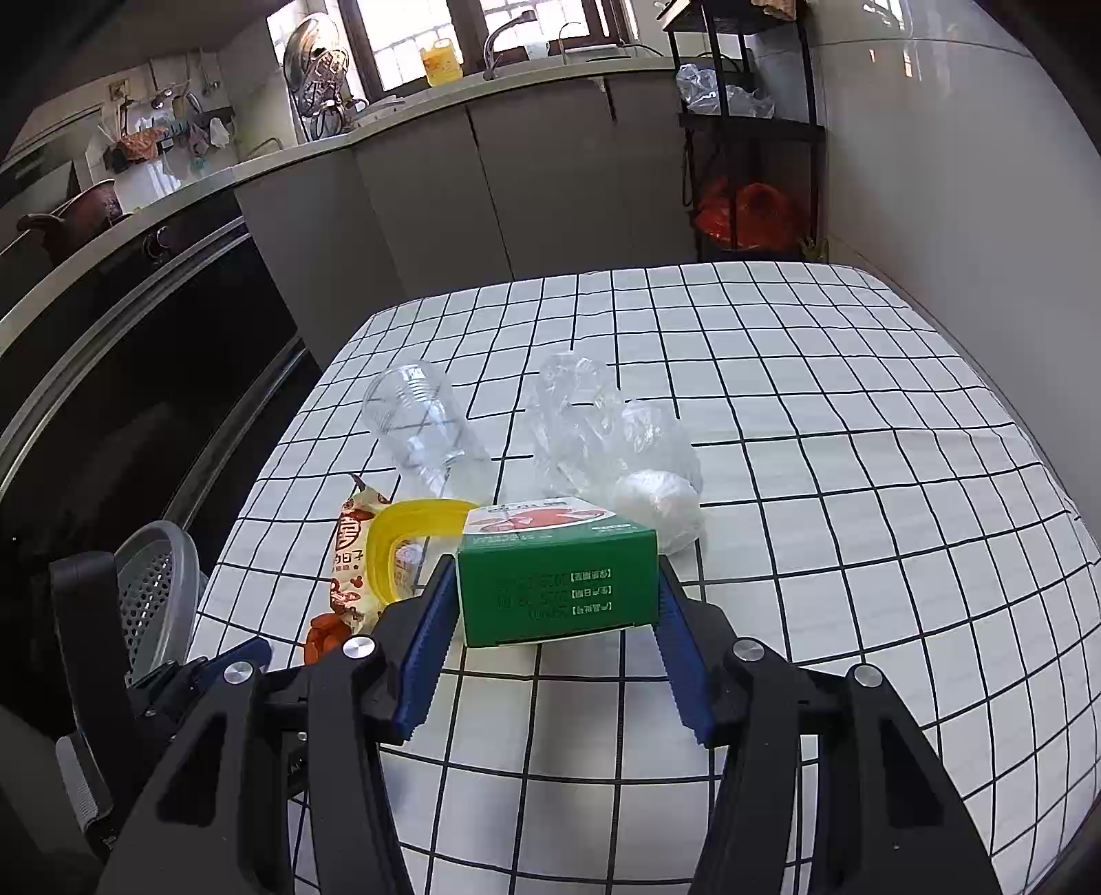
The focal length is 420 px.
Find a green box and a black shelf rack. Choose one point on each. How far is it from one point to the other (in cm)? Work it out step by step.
Green box: at (559, 566), depth ~ 10.0 cm
Black shelf rack: at (743, 129), depth ~ 49.7 cm
Gap across the image ~ 69.6 cm
Depth gap = 49.7 - 10.0 = 39.7 cm
Distance = sqrt(gap across the image**2 + depth gap**2) = sqrt(69.6**2 + 39.7**2) = 80.1 cm
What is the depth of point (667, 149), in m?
0.813
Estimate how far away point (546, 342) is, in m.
0.375
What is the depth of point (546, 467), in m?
0.243
